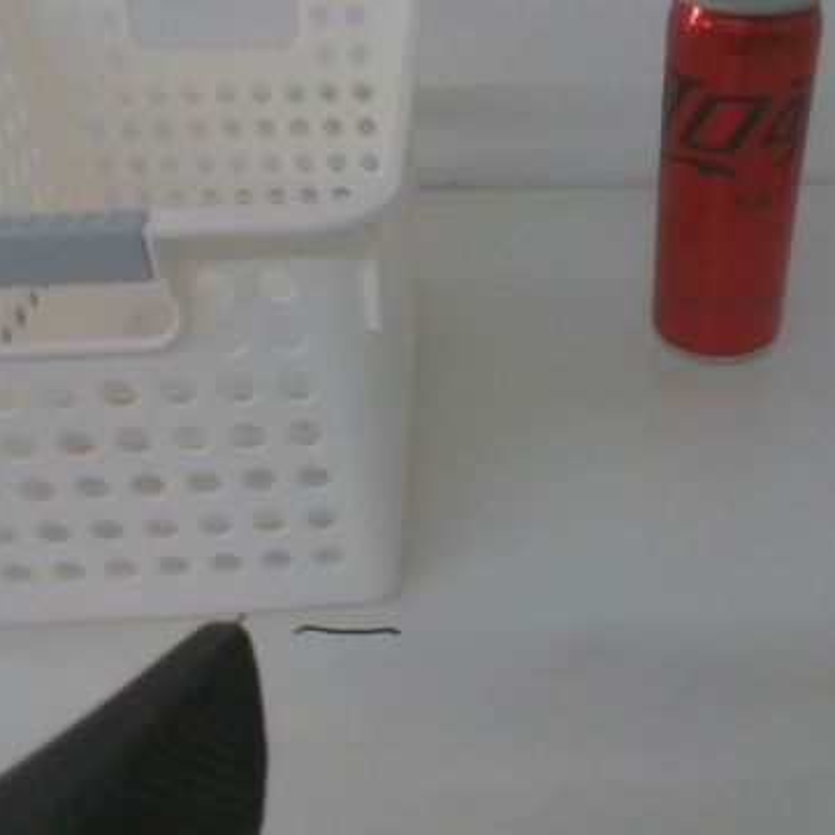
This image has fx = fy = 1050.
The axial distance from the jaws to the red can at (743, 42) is 11in.
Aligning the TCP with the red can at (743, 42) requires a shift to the right.
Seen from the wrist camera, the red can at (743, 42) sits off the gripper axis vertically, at 2in up.
